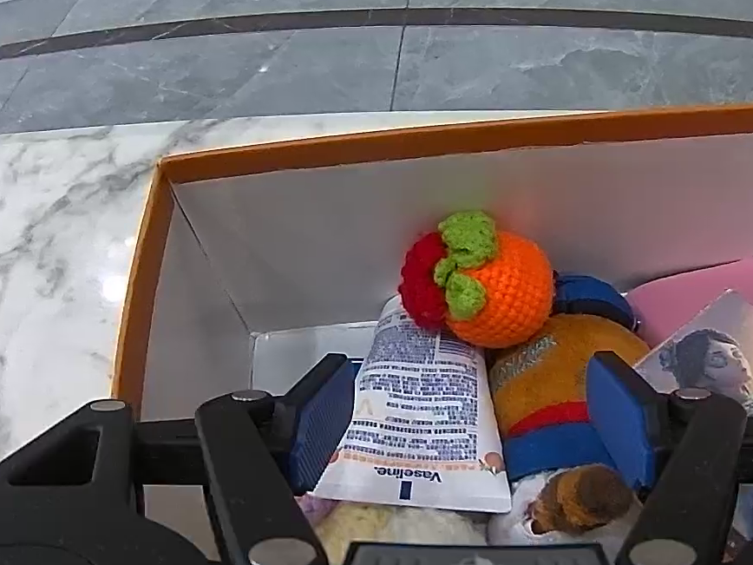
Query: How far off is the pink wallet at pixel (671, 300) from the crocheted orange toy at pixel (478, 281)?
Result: They're about 9.4 cm apart.
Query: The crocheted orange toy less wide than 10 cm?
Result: Yes
